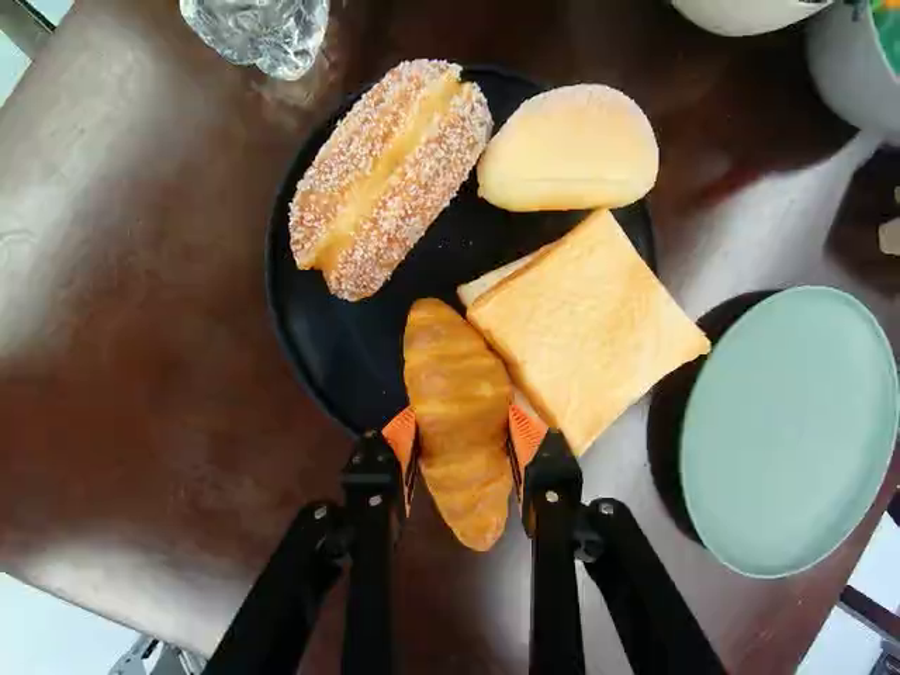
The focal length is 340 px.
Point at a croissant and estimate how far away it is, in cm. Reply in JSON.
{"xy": [459, 381], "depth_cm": 16.8}
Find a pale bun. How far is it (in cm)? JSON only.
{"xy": [571, 148], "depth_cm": 17.7}
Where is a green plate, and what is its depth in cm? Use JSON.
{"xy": [789, 438], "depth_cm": 28.8}
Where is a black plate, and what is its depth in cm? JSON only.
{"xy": [303, 317], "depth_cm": 19.9}
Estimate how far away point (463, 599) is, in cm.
24.5
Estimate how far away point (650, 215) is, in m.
0.233
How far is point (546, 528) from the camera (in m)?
0.113
